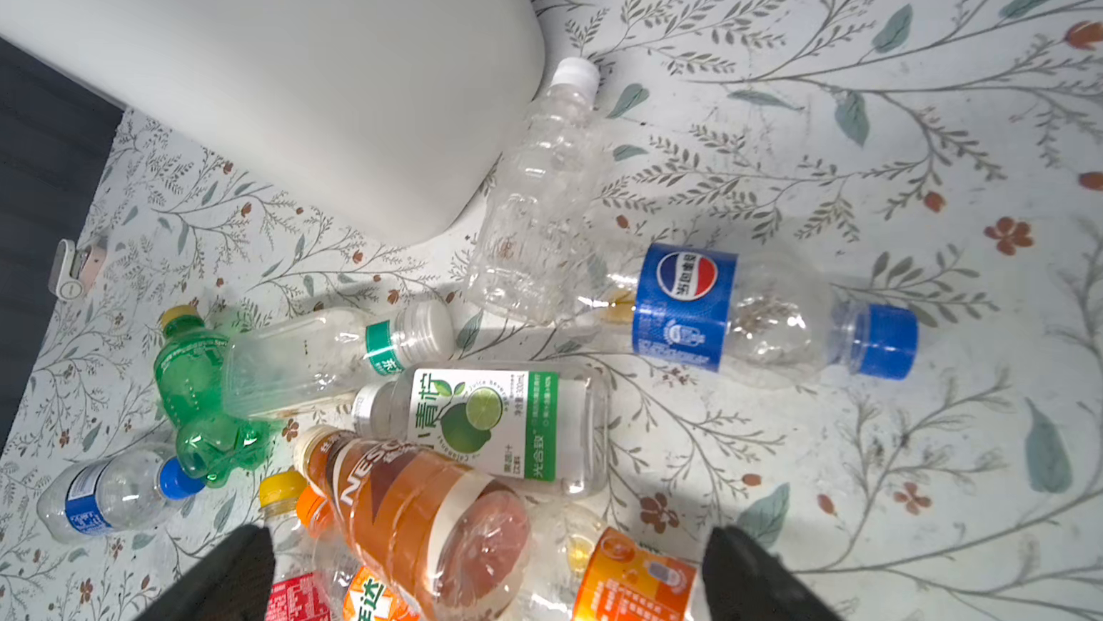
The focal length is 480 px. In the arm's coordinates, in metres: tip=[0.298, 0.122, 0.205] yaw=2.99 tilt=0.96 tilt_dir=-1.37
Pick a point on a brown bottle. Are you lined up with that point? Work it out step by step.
Brown bottle: pixel (422, 519)
Where the gripper would land, going straight down: (643, 518)
Error right in the image ≈ -0.068 m
Error up in the image ≈ 0.002 m
Image right, in the arm's axes = (cos(yaw), sin(yaw)) = (cos(2.99), sin(2.99)) = (-0.989, 0.151)
Image up, in the arm's axes = (-sin(yaw), cos(yaw)) = (-0.151, -0.989)
Move = error right · image right + error up · image up = -0.068 · (-0.989, 0.151) + 0.002 · (-0.151, -0.989) = (0.067, -0.012) m
Goal = tip + move = (0.298, 0.122) + (0.067, -0.012) = (0.365, 0.110) m
Length of the move = √(0.067² + (-0.012)²) = 0.068 m
Lined up (within 0.02 m)? 0.068 ≥ 0.02, so no
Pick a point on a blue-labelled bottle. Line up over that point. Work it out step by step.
Blue-labelled bottle: pixel (718, 311)
Where the gripper would land, going straight down: (643, 518)
Error right in the image ≈ 0.053 m
Error up in the image ≈ 0.082 m
Image right, in the arm's axes = (cos(yaw), sin(yaw)) = (cos(2.99), sin(2.99)) = (-0.989, 0.151)
Image up, in the arm's axes = (-sin(yaw), cos(yaw)) = (-0.151, -0.989)
Move = error right · image right + error up · image up = 0.053 · (-0.989, 0.151) + 0.082 · (-0.151, -0.989) = (-0.065, -0.073) m
Goal = tip + move = (0.298, 0.122) + (-0.065, -0.073) = (0.233, 0.049) m
Length of the move = √((-0.065)² + (-0.073)²) = 0.098 m
Lined up already (within 0.02 m)? 0.098 ≥ 0.02, so no
